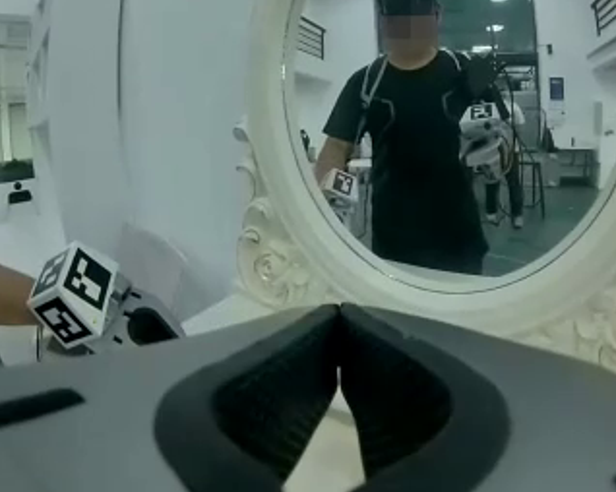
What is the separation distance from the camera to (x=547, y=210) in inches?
11.00

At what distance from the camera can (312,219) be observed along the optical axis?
16.85 inches

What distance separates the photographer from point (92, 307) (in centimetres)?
27.9

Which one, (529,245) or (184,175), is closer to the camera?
(529,245)

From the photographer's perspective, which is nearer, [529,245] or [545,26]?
[545,26]

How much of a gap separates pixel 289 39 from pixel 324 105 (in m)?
0.12

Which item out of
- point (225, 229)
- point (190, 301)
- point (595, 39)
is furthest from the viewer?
point (190, 301)

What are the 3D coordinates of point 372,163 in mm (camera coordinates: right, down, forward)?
(89, -111, 383)

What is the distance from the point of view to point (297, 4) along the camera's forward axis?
331 millimetres

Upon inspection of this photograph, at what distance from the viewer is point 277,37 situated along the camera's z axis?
0.35 meters

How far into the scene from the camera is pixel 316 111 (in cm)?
39.4

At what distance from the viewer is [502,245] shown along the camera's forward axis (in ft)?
1.07

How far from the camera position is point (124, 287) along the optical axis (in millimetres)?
348

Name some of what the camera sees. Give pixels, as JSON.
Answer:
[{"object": "oval mirror", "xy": [467, 62]}]

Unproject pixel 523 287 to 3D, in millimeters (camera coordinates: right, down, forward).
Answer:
(242, 60, 292)

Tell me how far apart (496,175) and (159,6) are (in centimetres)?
90.5

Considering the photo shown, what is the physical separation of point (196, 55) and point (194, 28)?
68 millimetres

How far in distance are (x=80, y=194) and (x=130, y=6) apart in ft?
2.15
